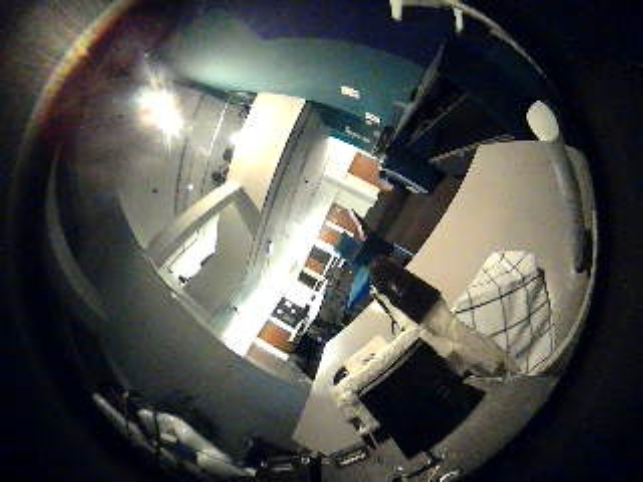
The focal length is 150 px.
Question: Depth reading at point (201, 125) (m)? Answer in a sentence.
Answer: I'd estimate 3.14 m.

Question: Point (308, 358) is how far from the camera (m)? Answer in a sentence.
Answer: The depth is 2.19 m.

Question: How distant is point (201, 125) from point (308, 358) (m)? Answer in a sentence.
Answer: My estimate is 6.53 m.

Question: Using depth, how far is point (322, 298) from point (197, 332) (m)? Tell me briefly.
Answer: About 2.47 m apart.

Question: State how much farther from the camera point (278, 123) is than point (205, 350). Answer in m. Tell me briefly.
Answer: Around 1.81 m deeper.

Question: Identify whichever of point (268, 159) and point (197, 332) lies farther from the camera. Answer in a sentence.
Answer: Point (268, 159) is further away.

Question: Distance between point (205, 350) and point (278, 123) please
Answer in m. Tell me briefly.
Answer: Straight line: 4.77 m.

